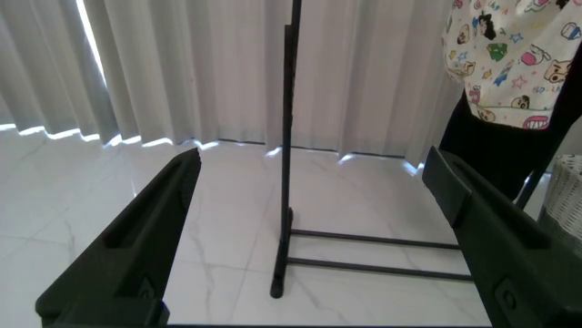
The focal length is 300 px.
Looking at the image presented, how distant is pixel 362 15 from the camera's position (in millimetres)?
1317

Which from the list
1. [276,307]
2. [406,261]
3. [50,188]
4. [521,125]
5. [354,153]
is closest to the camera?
[521,125]

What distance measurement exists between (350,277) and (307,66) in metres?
1.009

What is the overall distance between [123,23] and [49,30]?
403 millimetres

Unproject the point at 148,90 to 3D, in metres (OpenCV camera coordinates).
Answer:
(-0.748, -0.401, 1.561)

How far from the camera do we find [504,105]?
0.623 m

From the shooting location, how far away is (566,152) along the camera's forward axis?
4.982 ft

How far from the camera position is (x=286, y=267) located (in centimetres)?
100.0

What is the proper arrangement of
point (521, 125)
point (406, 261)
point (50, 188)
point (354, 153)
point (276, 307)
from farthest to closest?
point (354, 153) → point (50, 188) → point (406, 261) → point (276, 307) → point (521, 125)

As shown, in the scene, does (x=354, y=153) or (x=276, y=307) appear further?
(x=354, y=153)

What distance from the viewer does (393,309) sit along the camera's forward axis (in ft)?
2.901

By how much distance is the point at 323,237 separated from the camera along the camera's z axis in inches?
44.22

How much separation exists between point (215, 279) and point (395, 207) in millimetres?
820

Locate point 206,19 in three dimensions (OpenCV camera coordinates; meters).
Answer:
(-0.389, -0.694, 1.387)

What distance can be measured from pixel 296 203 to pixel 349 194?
0.855 ft

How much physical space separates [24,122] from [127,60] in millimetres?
850

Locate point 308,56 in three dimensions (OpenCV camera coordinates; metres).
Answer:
(0.098, -0.540, 1.444)

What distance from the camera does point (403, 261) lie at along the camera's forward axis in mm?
1046

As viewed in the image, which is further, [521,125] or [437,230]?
[437,230]

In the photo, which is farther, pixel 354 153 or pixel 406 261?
pixel 354 153

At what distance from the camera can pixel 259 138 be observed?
5.559 ft

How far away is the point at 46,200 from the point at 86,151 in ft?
1.400

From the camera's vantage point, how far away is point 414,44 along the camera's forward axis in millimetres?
1360
